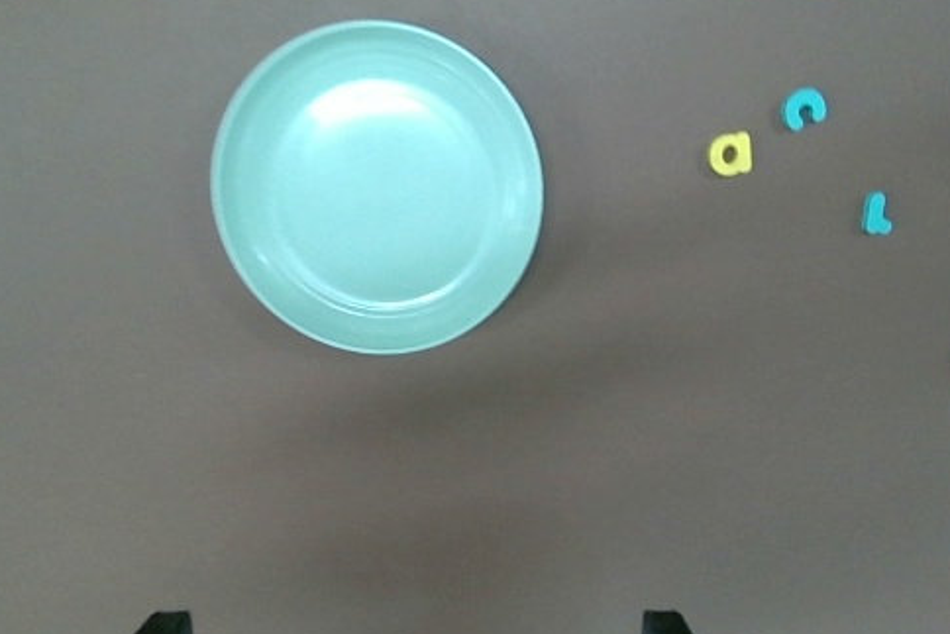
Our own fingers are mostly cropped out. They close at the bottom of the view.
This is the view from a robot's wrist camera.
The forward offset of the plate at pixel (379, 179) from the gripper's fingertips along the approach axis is 0.321 meters.
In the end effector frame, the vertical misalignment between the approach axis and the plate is 0.135 meters up.
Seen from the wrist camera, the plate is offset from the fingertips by 0.045 meters left.
